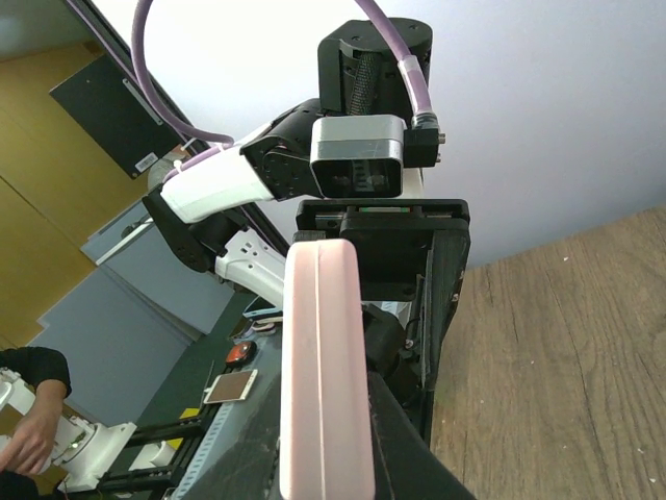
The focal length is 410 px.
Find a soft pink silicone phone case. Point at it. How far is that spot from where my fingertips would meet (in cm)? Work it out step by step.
Where the fingertips would meet: pixel (337, 396), depth: about 9.5 cm
Soft pink silicone phone case: pixel (325, 414), depth: about 5.7 cm
Forward = object depth - fingertip depth = 5.7 - 9.5 = -3.8 cm
Right of the fingertips: about -0.2 cm
Down from the fingertips: about -1.1 cm
Total distance = sqrt(forward^2 + right^2 + down^2) = sqrt((-3.8)^2 + (-0.2)^2 + (-1.1)^2) = 4.0 cm
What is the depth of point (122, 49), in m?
0.709
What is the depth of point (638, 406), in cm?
39.5
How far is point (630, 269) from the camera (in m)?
0.522
